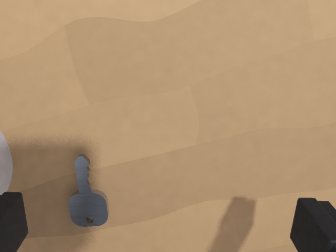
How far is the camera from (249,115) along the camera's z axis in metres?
0.139

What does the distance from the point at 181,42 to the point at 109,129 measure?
52 mm

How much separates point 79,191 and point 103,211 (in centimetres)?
1.6

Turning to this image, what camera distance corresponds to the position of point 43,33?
127 millimetres

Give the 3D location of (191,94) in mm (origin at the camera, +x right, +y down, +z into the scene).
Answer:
(11, -14, 136)

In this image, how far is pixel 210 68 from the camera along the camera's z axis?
133mm

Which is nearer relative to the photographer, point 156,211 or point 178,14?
point 178,14

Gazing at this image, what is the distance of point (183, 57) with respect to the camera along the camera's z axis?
13.1cm

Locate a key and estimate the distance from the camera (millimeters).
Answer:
[87,198], 148 millimeters

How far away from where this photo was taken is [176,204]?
6.03 inches

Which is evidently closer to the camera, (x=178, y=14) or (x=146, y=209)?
(x=178, y=14)

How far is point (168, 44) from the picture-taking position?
0.129 metres

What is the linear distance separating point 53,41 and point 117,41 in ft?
0.091

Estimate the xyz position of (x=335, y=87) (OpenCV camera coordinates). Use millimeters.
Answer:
(76, -17, 136)

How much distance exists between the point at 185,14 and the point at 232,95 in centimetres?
4.1

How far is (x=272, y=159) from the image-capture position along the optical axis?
14.6cm

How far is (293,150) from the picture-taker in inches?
5.70
